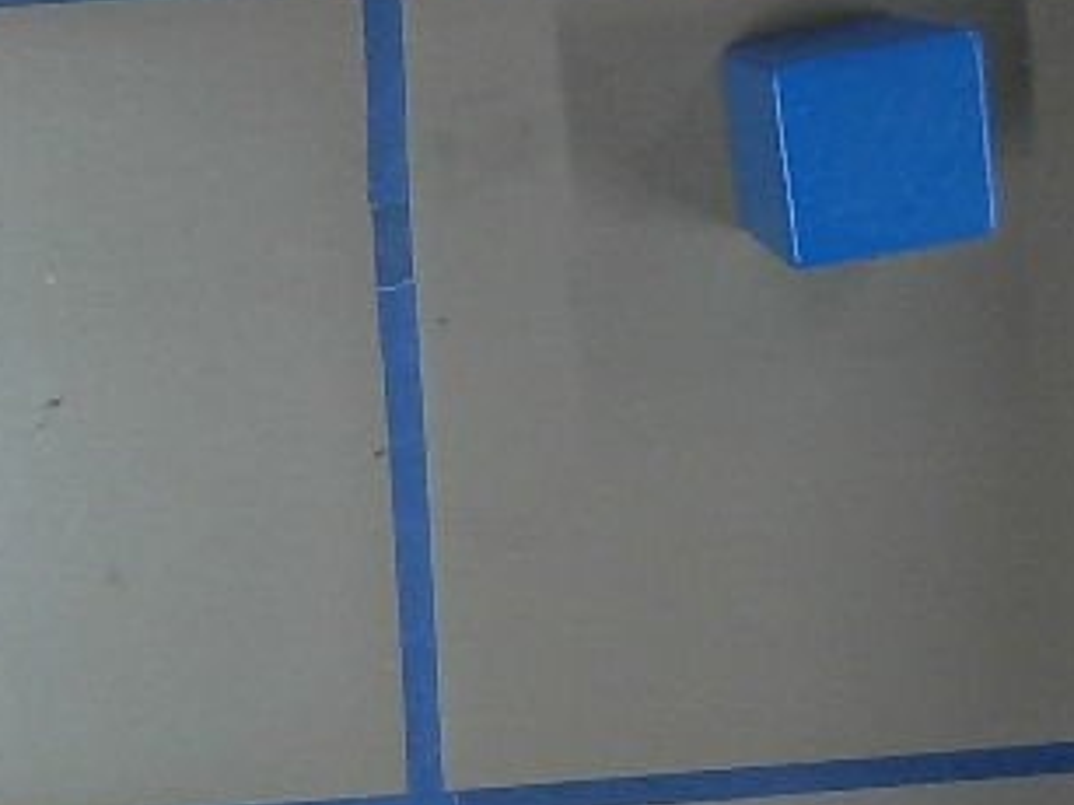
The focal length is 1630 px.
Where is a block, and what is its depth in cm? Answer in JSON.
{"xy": [851, 120], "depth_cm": 37.4}
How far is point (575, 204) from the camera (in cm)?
42.8
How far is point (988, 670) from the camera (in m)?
0.466
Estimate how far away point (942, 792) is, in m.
0.476
